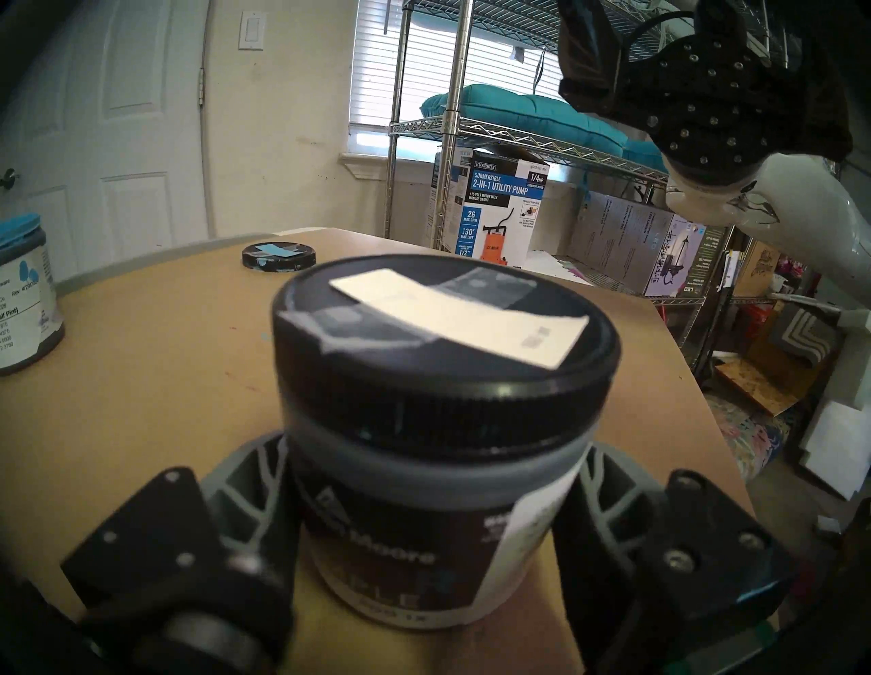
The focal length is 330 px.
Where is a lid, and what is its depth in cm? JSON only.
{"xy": [397, 388], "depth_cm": 4.6}
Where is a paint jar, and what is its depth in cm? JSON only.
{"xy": [437, 453], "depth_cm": 4.9}
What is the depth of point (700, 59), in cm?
12.6
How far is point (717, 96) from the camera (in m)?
0.12
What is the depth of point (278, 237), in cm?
40.9
